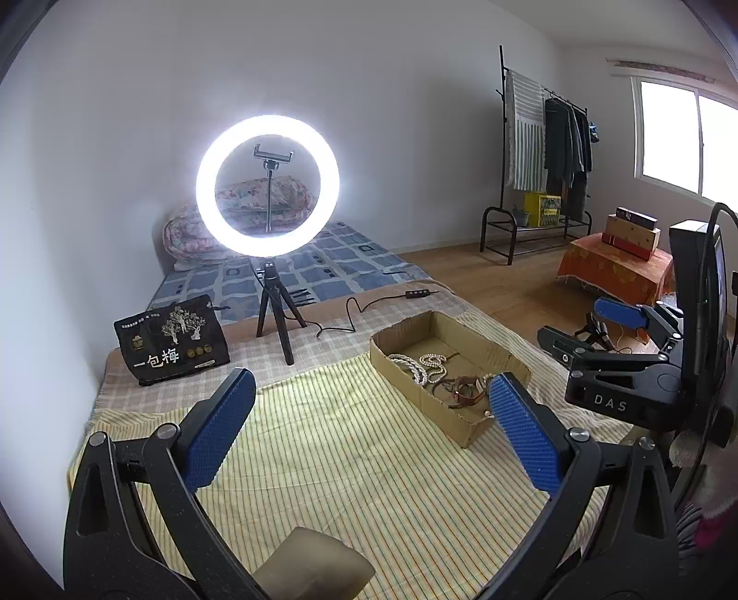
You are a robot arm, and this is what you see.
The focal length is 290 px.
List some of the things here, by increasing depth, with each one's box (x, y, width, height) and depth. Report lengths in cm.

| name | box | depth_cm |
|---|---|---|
| striped towel | [90, 311, 539, 289] | 35.8 |
| ring light | [196, 115, 143, 142] | 40.9 |
| brown leather belt | [432, 376, 53, 33] | 44.2 |
| black snack bag | [114, 294, 116, 91] | 47.9 |
| pearl necklace | [387, 354, 60, 33] | 50.7 |
| cardboard box | [370, 312, 161, 136] | 51.7 |
| striped towel | [506, 70, 41, 122] | 165.4 |
| yellow box | [524, 193, 37, 34] | 193.2 |

